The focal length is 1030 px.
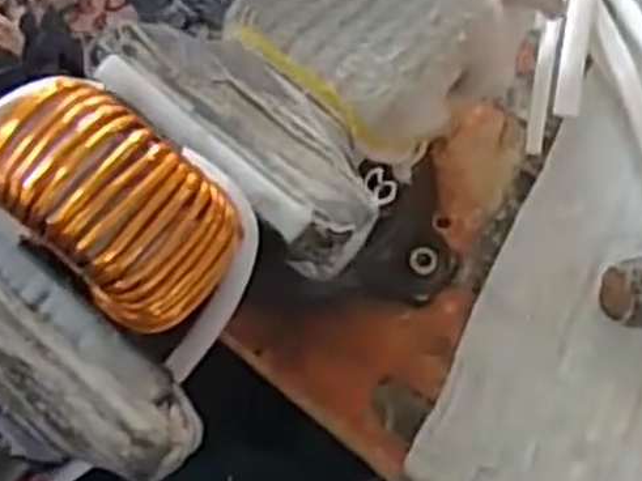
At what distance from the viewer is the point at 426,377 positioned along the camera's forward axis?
0.428 meters

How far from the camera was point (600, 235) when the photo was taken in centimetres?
44.8

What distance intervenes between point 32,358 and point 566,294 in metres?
0.232

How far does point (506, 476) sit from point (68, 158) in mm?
234

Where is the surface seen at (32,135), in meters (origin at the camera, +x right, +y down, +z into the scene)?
(-0.077, -0.028, 0.273)

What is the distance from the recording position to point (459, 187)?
0.454 metres

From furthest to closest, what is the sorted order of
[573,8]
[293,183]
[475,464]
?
[573,8] → [475,464] → [293,183]

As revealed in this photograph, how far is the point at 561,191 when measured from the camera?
45.4 cm

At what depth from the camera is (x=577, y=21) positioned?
1.498 feet

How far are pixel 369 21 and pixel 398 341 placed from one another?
143 millimetres

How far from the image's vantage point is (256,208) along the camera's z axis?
1.012 feet

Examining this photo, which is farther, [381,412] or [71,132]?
[381,412]

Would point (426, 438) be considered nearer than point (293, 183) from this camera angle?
No

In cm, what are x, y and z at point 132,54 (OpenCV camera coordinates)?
(-6.0, -6.0, 32.7)

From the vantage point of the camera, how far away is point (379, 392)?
1.393 feet

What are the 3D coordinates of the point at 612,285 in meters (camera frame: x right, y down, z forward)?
(0.115, 0.018, 0.415)

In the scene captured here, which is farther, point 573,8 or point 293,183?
point 573,8

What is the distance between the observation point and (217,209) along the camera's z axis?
27.9 cm

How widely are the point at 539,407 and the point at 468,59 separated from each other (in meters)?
0.150

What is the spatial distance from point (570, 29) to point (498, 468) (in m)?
0.191

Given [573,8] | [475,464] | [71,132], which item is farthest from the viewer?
[573,8]

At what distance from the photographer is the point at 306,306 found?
434 mm

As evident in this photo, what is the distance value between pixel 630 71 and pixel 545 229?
8.3 centimetres
